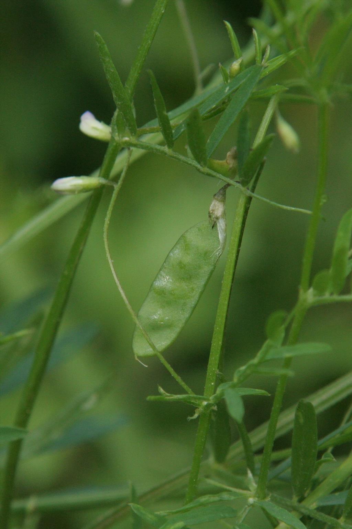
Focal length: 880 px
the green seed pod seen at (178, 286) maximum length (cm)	1.4
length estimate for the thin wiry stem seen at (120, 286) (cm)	1.9
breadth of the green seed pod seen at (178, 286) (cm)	0.4
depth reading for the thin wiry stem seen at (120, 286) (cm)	7.0
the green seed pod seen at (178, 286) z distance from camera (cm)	6.8
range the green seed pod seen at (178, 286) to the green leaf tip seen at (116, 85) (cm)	1.6
